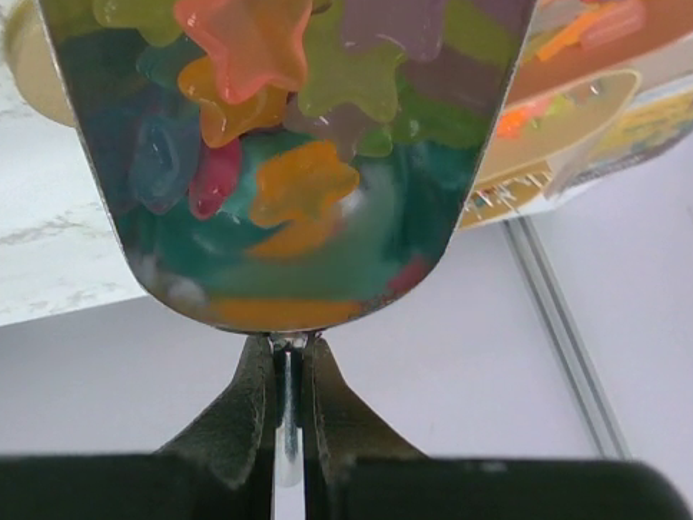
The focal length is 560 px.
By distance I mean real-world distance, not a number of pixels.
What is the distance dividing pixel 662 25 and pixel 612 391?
565 millimetres

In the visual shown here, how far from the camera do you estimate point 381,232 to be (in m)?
0.110

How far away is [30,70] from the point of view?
0.613 ft

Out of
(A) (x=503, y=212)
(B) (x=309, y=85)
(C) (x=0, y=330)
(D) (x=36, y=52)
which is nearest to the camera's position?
(B) (x=309, y=85)

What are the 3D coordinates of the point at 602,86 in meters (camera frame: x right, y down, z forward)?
(0.148, -0.100, 0.337)

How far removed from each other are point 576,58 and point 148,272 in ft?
0.803

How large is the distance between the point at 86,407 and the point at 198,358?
0.122m

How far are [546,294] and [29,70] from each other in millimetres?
704

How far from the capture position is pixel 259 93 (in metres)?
0.091

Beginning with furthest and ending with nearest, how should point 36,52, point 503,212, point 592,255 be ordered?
point 592,255, point 503,212, point 36,52

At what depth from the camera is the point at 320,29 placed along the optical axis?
0.086 m

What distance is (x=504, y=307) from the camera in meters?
0.756

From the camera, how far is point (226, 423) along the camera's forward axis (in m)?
0.085

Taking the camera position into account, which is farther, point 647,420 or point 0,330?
point 647,420

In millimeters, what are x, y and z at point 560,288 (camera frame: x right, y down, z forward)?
(284, 39, 771)

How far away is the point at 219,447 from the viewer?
0.075 m

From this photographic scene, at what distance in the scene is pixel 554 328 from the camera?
761mm

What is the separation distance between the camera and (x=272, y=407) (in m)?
0.095

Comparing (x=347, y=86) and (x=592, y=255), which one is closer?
(x=347, y=86)

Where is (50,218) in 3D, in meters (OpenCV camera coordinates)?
(-0.176, -0.025, 0.319)

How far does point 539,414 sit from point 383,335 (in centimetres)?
22.6

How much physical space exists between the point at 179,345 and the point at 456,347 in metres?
0.338
